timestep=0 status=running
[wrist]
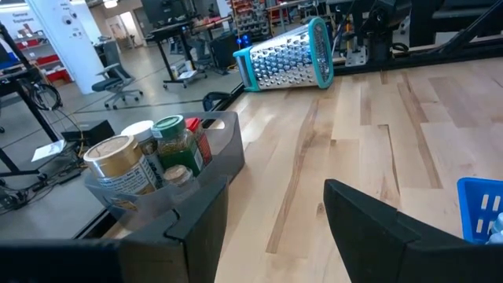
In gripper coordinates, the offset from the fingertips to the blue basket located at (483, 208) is 18.2 cm right, 6.7 cm down and 8.4 cm forward.
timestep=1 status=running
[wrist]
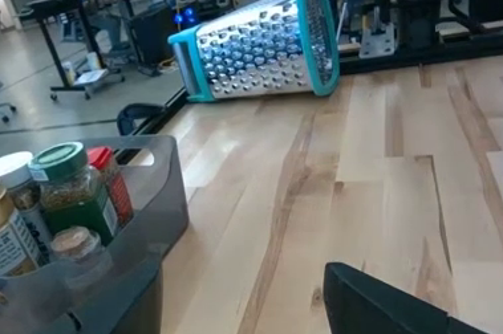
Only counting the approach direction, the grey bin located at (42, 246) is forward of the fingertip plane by 21.2 cm.
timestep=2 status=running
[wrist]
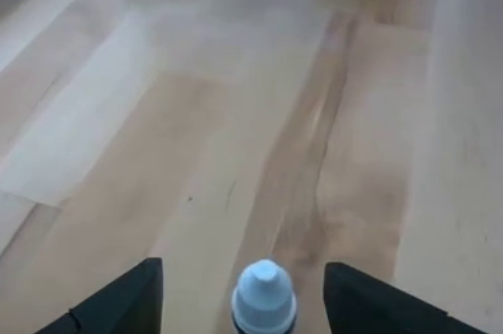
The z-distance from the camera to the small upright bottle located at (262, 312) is 11.1 cm.
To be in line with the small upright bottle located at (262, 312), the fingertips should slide 0.4 cm right.
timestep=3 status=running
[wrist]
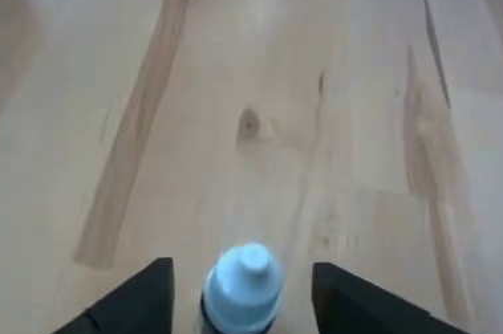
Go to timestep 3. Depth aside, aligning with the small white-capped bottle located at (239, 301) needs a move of 0.2 cm left and 0.0 cm down.
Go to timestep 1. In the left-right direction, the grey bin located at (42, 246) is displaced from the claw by 14.0 cm left.
